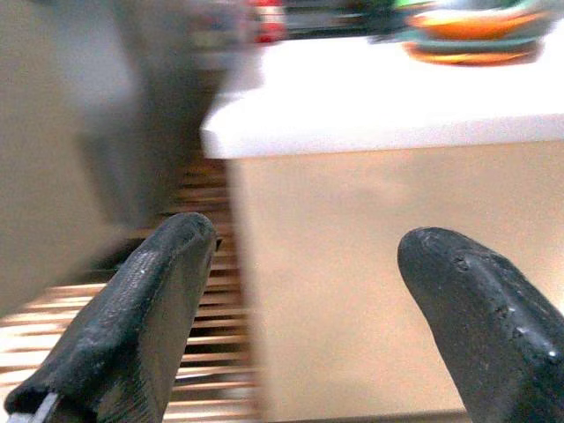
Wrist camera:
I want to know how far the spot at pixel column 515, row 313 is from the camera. 6.1 cm.
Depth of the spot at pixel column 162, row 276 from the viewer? 6.8 cm.
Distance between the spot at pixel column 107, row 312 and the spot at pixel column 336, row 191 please 39.8 cm.
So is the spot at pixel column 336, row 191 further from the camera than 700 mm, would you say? No.
